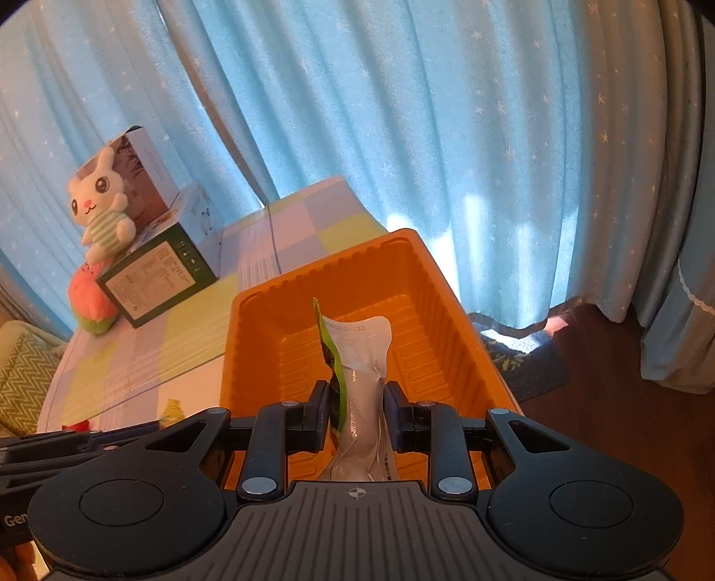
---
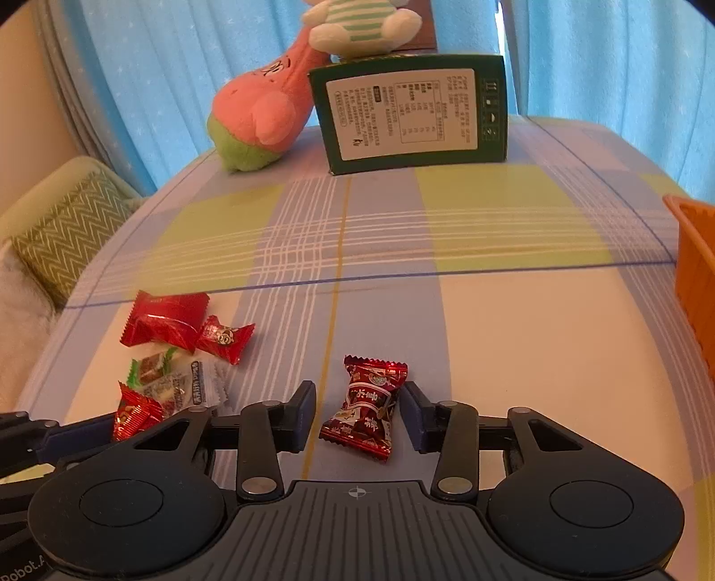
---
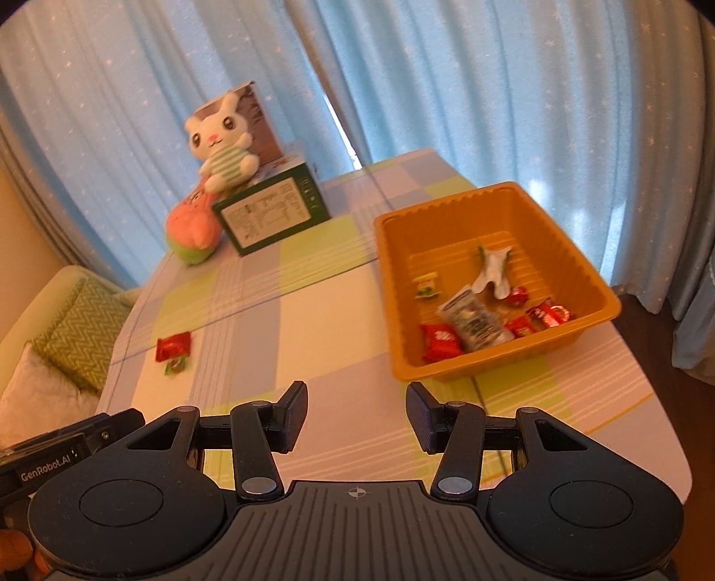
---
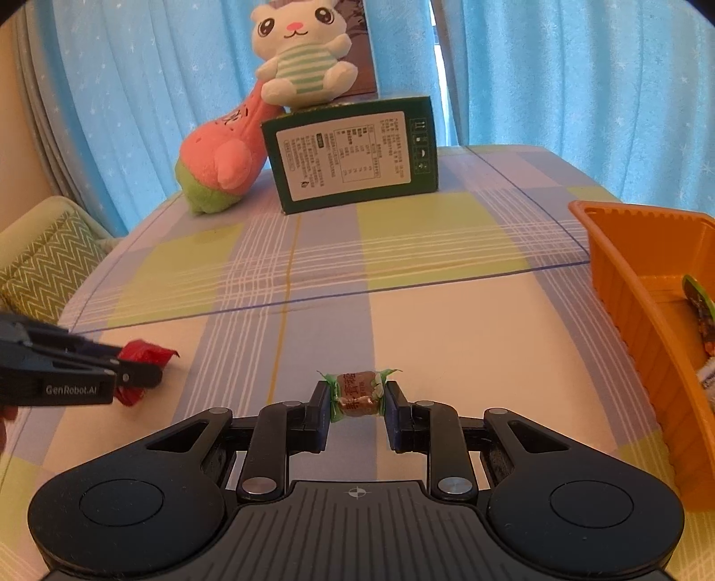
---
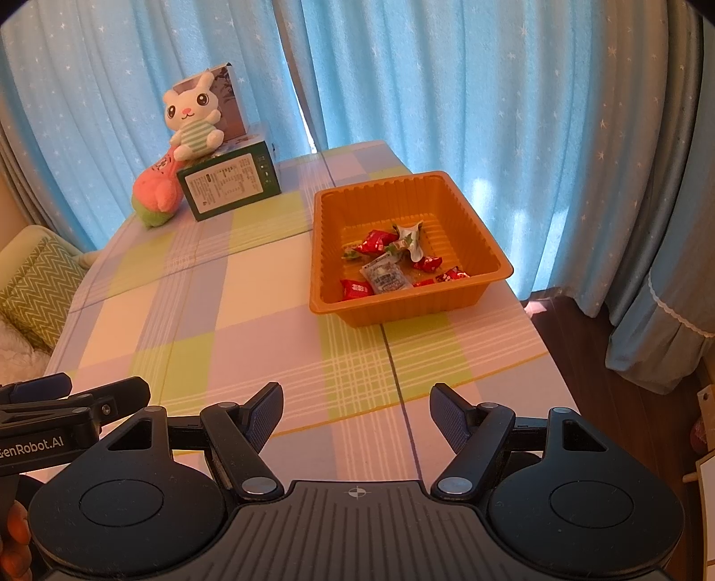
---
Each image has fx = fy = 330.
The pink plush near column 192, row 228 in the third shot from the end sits 65 cm from the camera.
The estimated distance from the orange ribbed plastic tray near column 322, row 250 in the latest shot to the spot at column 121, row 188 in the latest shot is 117 cm.
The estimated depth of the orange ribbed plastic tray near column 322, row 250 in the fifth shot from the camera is 41 cm.
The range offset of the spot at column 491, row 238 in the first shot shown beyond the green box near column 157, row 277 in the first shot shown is 38 cm.
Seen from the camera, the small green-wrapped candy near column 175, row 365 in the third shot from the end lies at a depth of 47 cm.
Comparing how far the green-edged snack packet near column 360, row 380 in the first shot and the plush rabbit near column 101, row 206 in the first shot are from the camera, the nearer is the green-edged snack packet.
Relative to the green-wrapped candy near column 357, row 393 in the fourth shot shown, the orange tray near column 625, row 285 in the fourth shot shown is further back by 3 cm.
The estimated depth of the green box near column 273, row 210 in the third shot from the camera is 61 cm.
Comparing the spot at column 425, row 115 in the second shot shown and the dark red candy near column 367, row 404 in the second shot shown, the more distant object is the spot at column 425, row 115 in the second shot shown.
